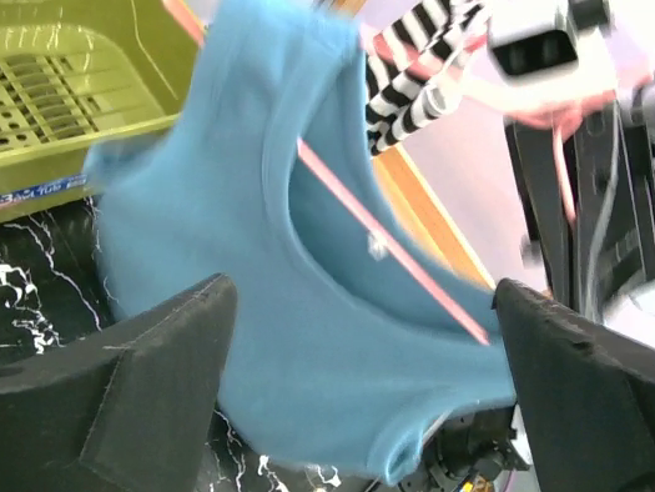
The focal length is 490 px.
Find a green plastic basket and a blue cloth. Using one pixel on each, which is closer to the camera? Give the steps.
Green plastic basket: pixel (82, 60), depth ≈ 62.7 cm
Blue cloth: pixel (346, 362), depth ≈ 34.5 cm
Depths: 34.5 < 62.7
Answer: blue cloth
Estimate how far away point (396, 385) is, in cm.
33.4
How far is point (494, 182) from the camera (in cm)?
87.1
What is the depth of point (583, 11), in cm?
24.1
